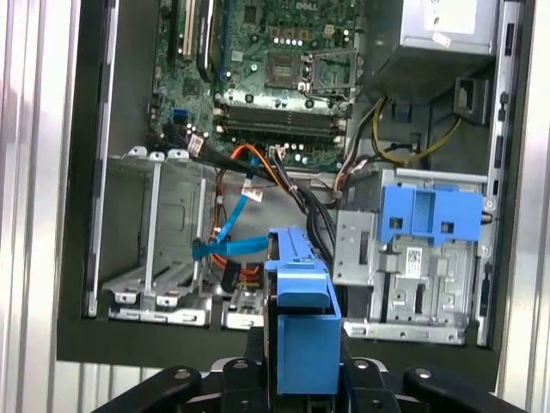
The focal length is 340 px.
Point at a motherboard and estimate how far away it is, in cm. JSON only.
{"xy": [259, 72], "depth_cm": 42.2}
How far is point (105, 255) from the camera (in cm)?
29.3
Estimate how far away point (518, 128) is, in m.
0.272
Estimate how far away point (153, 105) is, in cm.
41.6
